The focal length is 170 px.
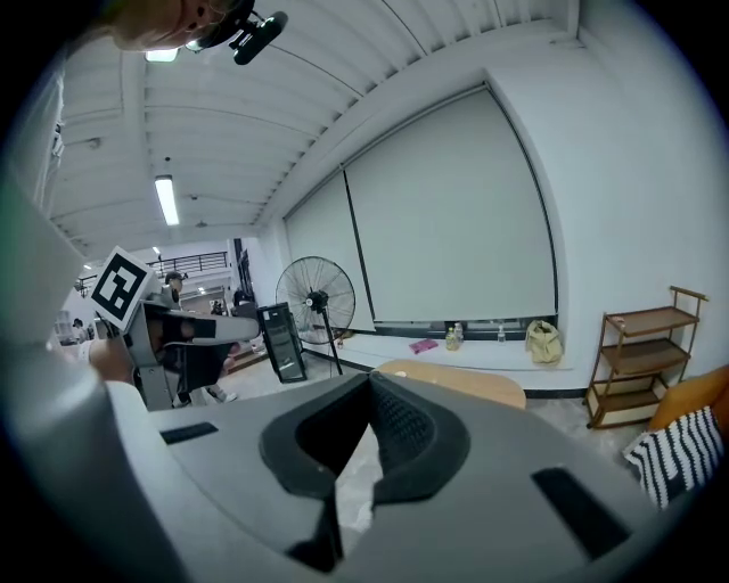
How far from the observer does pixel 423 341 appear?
165.6 cm

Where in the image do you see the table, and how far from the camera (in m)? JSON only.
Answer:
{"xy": [456, 377], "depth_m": 0.930}

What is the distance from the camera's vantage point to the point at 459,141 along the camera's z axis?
106.2cm

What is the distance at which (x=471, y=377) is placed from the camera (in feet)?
2.896

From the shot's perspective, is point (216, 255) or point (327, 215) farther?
point (216, 255)

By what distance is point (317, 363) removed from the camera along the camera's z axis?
8.277 feet

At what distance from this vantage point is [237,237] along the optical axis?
3260 mm

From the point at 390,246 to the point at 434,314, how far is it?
31.27 inches

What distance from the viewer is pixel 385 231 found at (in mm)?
1694

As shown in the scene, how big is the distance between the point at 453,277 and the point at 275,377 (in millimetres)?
2660

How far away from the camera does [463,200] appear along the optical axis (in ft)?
3.897

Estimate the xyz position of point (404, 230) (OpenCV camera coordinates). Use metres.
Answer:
(0.346, -0.572, 1.565)

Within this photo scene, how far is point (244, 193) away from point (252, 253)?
2173 millimetres

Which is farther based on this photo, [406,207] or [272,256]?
[272,256]

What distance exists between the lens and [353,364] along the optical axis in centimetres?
215.9

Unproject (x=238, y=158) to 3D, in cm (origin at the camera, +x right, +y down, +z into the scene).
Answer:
(-159.3, -162.5, 150.8)

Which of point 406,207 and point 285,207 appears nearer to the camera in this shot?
point 406,207

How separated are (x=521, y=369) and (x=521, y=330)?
366 millimetres
